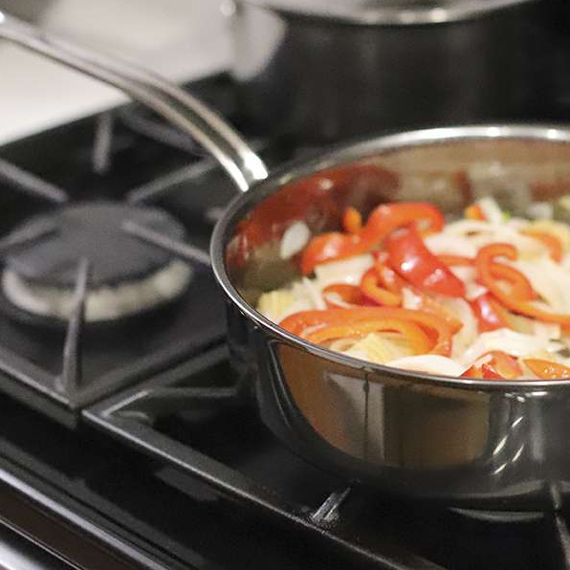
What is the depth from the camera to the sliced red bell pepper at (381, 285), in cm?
83.1
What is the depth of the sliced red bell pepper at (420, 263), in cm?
83.6
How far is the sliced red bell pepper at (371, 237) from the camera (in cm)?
88.0
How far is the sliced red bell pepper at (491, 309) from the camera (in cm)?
82.9
